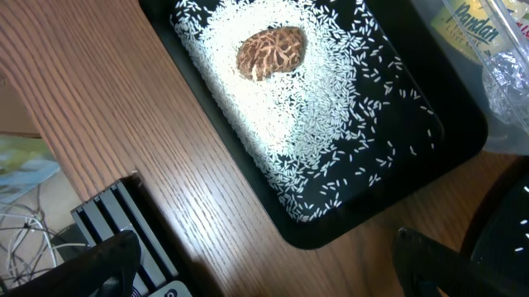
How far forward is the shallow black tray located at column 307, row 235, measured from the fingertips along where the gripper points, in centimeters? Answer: 11.7
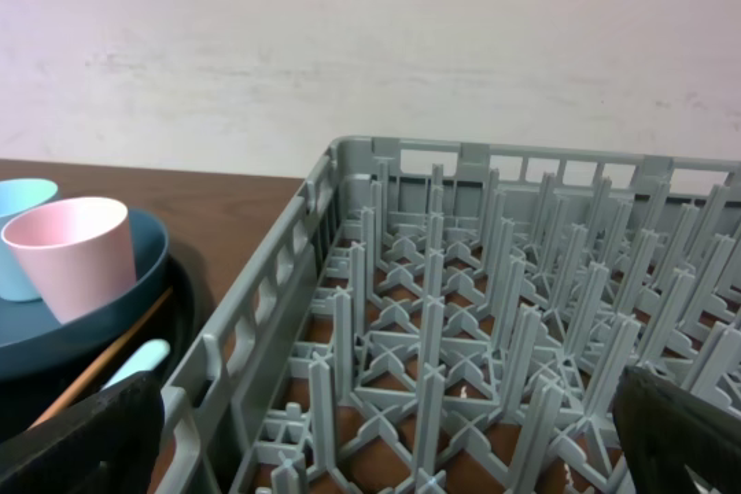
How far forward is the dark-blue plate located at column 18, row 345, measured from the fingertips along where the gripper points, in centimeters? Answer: 14.5
